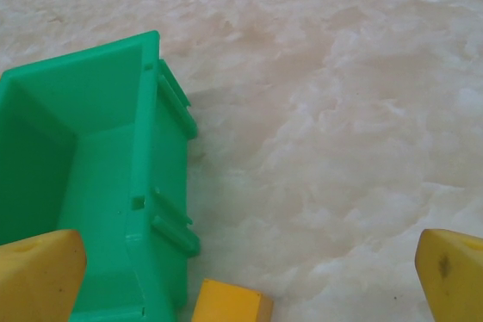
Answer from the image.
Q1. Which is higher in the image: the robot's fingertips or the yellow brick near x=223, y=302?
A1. the robot's fingertips

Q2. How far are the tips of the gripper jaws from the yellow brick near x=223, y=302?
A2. 8.8cm

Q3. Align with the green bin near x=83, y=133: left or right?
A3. left

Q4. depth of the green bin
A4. 28.7cm

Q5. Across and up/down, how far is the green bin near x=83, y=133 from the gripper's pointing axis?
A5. left by 14.1cm, down by 6.3cm

